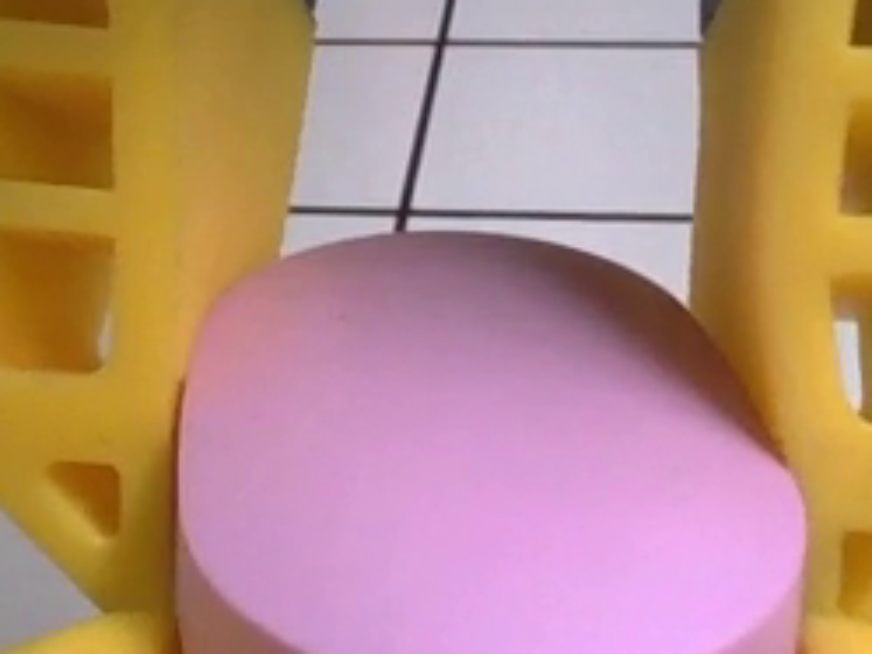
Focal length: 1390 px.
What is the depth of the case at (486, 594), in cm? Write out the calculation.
Real size ~ 3.7 cm
Edges: (176, 594), (800, 594)
Apparent size = 800 - 176 = 624 px
Distance from the camera = focal length * real size / apparent size = 1390 * 3.7 / 624 = 8.2 cm
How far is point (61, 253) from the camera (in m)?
0.098
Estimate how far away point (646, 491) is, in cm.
8.6
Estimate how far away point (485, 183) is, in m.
0.456
